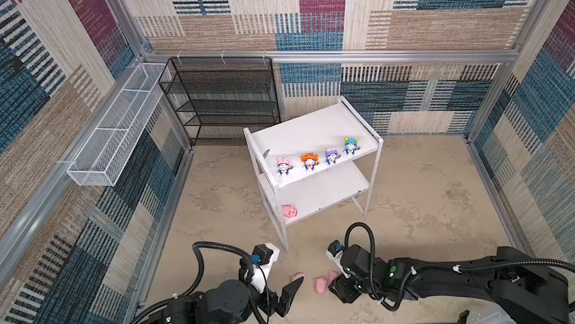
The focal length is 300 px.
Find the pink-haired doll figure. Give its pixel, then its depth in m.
(283, 166), 0.666 m
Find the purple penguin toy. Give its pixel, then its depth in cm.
(331, 154), 68.3 cm
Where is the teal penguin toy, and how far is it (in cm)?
(351, 144), 70.1 cm
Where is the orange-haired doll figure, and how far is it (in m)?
(309, 160), 0.671 m
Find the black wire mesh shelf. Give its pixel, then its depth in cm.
(214, 99), 111.9 cm
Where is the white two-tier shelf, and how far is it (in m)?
(311, 161), 0.672 m
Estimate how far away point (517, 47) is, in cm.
94.0
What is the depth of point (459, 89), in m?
1.105
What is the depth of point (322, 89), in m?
1.099
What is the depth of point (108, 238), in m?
0.800
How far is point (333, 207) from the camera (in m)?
0.849
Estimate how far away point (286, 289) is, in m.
0.598
